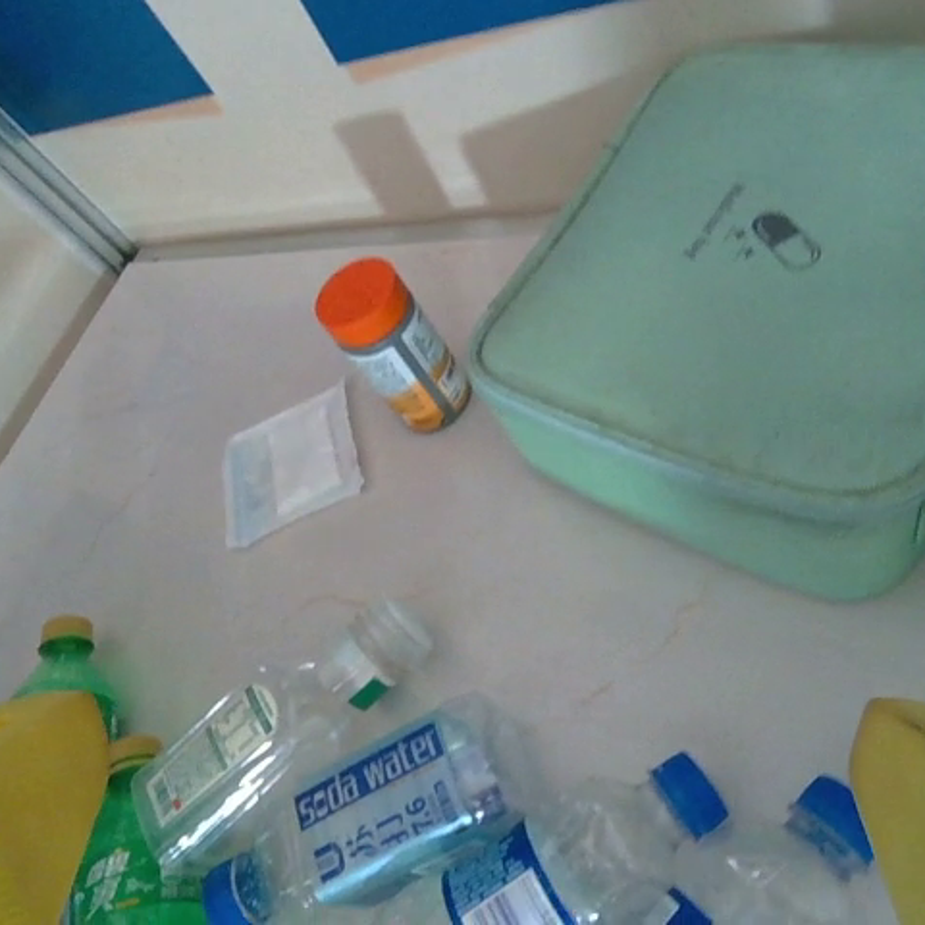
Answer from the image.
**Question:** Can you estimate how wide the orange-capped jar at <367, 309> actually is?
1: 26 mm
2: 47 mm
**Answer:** 2

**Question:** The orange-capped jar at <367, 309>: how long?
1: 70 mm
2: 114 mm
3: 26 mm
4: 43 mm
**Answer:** 2

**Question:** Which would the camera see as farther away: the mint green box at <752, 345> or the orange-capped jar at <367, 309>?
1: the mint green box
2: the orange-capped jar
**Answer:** 2

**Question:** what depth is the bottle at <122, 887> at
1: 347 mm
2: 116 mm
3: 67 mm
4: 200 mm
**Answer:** 1

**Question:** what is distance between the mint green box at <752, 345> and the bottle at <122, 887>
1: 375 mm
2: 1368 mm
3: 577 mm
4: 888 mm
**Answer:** 1

